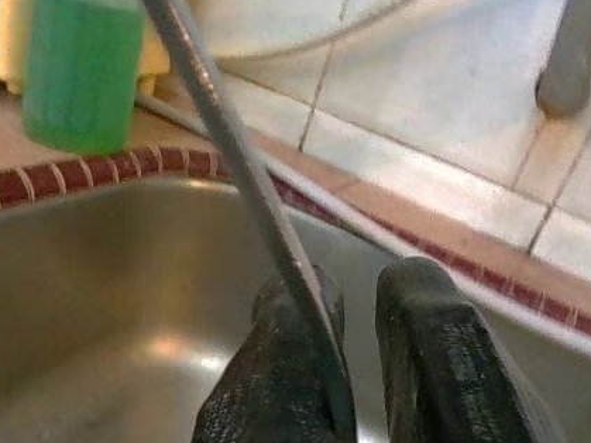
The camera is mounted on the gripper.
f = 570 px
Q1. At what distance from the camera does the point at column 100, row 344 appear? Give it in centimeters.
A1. 35.9 centimeters or so.

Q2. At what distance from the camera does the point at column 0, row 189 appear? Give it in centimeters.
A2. 26.8 centimeters or so.

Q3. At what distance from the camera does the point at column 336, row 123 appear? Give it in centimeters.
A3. 43.7 centimeters or so.

